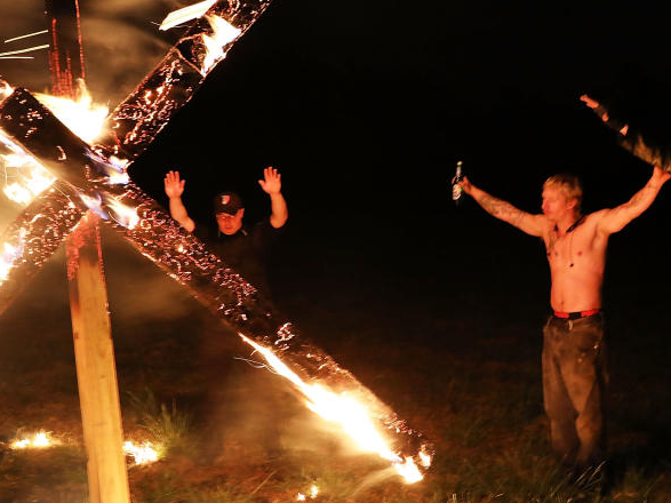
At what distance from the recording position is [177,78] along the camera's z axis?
7.98 ft

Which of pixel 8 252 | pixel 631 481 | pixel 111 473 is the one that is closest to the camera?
pixel 8 252

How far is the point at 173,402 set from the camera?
7241mm

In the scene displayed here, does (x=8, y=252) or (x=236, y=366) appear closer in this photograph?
(x=8, y=252)

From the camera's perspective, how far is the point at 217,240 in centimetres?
572

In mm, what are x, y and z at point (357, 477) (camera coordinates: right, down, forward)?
(143, 1472, 5348)

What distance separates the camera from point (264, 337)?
2519mm

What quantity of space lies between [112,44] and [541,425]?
4.85 metres

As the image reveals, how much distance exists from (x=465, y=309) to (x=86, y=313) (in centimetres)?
1010

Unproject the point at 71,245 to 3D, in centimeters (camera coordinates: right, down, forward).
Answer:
(-84, -2, 261)

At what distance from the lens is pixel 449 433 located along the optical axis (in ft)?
20.9

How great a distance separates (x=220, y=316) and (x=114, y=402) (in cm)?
55

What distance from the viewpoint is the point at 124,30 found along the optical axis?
284 centimetres

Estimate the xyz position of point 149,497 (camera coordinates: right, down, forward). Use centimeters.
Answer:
(-117, 155, 519)

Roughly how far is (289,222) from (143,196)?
72.9 ft

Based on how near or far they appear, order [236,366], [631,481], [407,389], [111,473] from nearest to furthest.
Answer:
[111,473], [631,481], [236,366], [407,389]

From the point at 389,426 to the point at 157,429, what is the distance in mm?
3948

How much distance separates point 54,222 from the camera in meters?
2.38

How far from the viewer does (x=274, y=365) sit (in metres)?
2.57

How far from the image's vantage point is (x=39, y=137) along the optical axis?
7.20 ft

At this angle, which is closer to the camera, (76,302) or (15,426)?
(76,302)

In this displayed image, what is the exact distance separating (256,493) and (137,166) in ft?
72.1

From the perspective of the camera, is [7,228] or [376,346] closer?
[7,228]
